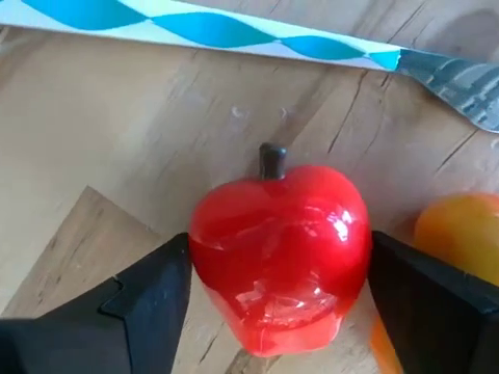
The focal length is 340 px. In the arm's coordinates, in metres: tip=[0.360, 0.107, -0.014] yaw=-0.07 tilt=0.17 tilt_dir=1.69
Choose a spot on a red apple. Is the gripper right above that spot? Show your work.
Red apple: pixel (282, 255)
Where the gripper would land: (284, 244)
Error right in the picture ≈ -0.001 m
Error up in the picture ≈ 0.007 m, ignoring height (the point only appears below the landing spot because of the viewpoint)
Picture right, in the arm's axes = (cos(yaw), sin(yaw)) = (cos(-0.07), sin(-0.07)) = (0.998, -0.070)
Picture up, in the arm's axes = (-sin(yaw), cos(yaw)) = (0.070, 0.998)
Move = error right × picture right + error up × picture up = -0.001 × (0.998, -0.070) + 0.007 × (0.070, 0.998) = (-0.001, 0.007) m
Goal = tip + move = (0.360, 0.107) + (-0.001, 0.007) = (0.359, 0.114) m
Length of the move = √((-0.001)² + 0.007²) = 0.007 m
Lined up (within 0.02 m)? 0.007 < 0.02, so yes
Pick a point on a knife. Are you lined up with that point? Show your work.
Knife: pixel (329, 47)
Where the gripper would land: (284, 244)
Error right in the picture ≈ 0.010 m
Error up in the picture ≈ 0.059 m
Picture right, in the arm's axes = (cos(yaw), sin(yaw)) = (cos(-0.07), sin(-0.07)) = (0.998, -0.070)
Picture up, in the arm's axes = (-sin(yaw), cos(yaw)) = (0.070, 0.998)
Move = error right × picture right + error up × picture up = 0.010 × (0.998, -0.070) + 0.059 × (0.070, 0.998) = (0.014, 0.058) m
Goal = tip + move = (0.360, 0.107) + (0.014, 0.058) = (0.374, 0.165) m
Length of the move = √(0.014² + 0.058²) = 0.060 m
Lined up (within 0.02 m)? 0.060 ≥ 0.02, so no
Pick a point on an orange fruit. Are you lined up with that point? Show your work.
Orange fruit: pixel (479, 239)
Where the gripper would land: (284, 244)
Error right in the picture ≈ 0.043 m
Error up in the picture ≈ 0.013 m
Picture right, in the arm's axes = (cos(yaw), sin(yaw)) = (cos(-0.07), sin(-0.07)) = (0.998, -0.070)
Picture up, in the arm's axes = (-sin(yaw), cos(yaw)) = (0.070, 0.998)
Move = error right × picture right + error up × picture up = 0.043 × (0.998, -0.070) + 0.013 × (0.070, 0.998) = (0.044, 0.010) m
Goal = tip + move = (0.360, 0.107) + (0.044, 0.010) = (0.404, 0.117) m
Length of the move = √(0.044² + 0.010²) = 0.045 m
Lined up (within 0.02 m)? 0.045 ≥ 0.02, so no
